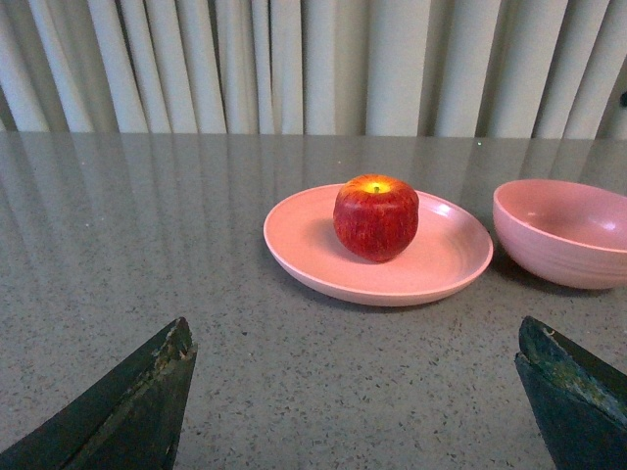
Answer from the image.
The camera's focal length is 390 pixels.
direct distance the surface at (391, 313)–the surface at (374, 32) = 54 cm
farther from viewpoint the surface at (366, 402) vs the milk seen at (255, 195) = not visible
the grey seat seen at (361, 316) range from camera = no grey seat in this image
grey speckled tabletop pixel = (148, 275)
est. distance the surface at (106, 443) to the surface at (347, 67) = 70 cm
